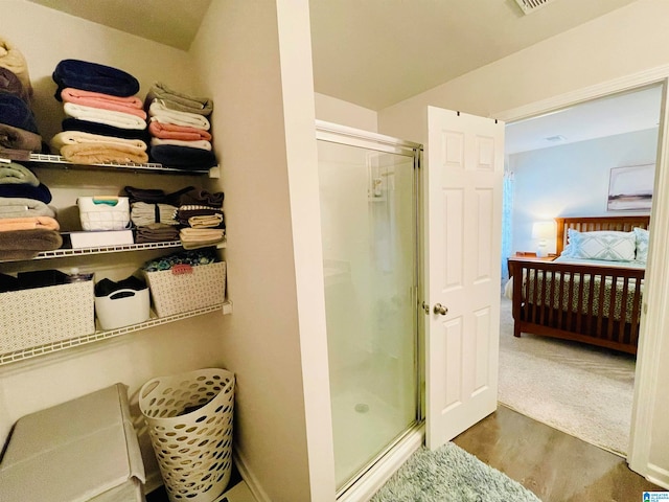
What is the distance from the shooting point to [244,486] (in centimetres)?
144

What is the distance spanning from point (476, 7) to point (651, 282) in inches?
62.9

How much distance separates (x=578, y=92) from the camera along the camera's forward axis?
4.87ft

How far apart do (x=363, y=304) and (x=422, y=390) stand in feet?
2.62

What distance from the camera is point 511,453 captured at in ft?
5.24

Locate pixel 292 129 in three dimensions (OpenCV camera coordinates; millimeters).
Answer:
(-138, -397, 875)

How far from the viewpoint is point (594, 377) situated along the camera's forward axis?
2293 millimetres

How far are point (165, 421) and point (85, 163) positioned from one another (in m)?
1.11

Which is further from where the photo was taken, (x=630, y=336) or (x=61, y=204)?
(x=630, y=336)

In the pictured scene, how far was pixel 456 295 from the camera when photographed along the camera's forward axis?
1.61 meters

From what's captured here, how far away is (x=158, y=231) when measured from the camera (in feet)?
4.01

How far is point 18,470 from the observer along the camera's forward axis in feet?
2.95

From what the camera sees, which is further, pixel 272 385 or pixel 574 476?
pixel 574 476

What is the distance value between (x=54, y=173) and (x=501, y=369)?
3.39 metres

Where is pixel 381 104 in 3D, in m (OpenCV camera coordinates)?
(0.42, -1.33, 2.42)

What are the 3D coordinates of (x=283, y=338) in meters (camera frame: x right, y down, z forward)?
(-0.19, 0.33, 1.02)

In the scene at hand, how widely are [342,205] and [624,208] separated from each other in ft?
16.2

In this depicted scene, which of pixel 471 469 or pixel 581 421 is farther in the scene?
pixel 581 421

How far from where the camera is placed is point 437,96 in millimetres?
2098

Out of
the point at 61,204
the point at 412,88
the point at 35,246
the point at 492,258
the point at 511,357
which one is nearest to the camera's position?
the point at 35,246

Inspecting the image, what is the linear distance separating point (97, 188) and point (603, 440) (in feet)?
10.5

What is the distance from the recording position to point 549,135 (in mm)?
3785

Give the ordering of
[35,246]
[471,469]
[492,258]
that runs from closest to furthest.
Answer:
[35,246]
[471,469]
[492,258]
